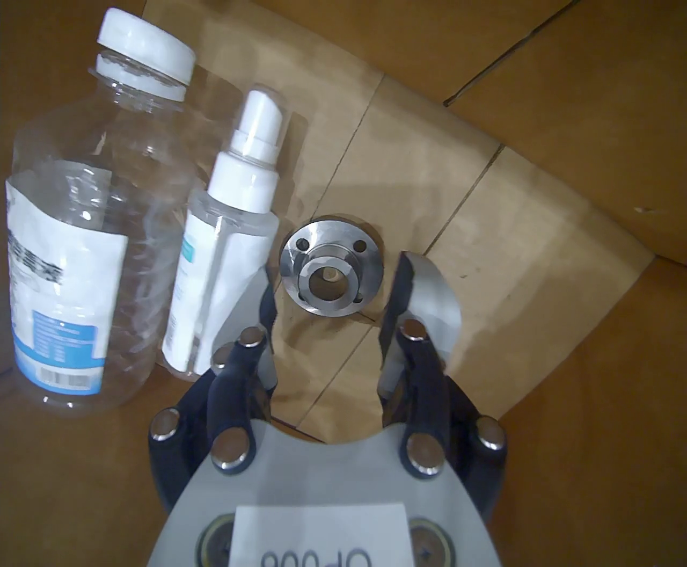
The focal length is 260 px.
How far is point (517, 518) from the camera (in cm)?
12.6
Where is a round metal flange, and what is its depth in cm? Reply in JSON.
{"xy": [330, 264], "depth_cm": 12.1}
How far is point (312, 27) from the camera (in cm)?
9.9
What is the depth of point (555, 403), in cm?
14.1
